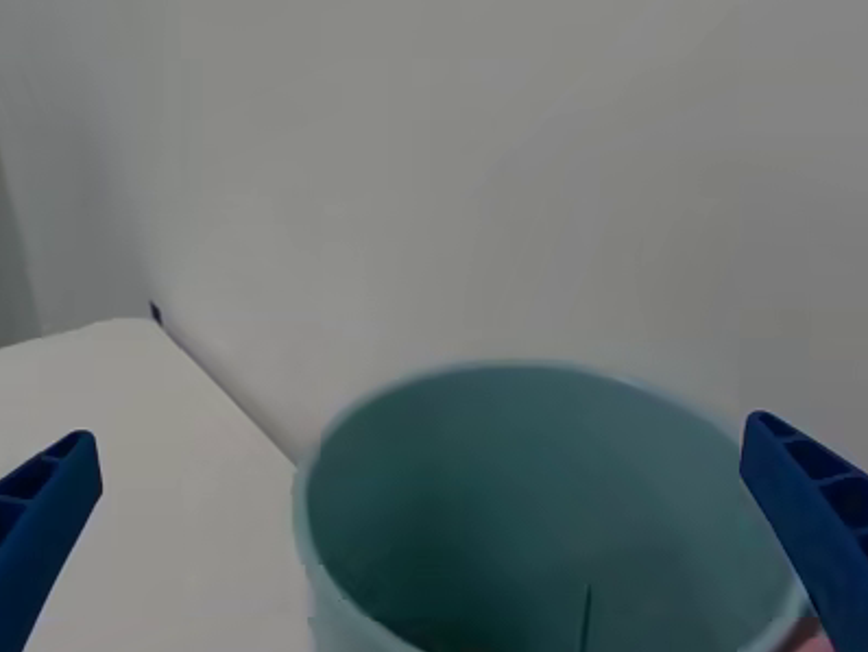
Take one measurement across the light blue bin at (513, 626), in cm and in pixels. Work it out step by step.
Real size ≈ 13.5 cm
Edge pixels: (315, 630), (790, 630)
Apparent size = 790 - 315 = 475 px
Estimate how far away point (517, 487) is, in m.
0.370
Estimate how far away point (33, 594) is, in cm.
11.8
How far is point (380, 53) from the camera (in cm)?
47.1
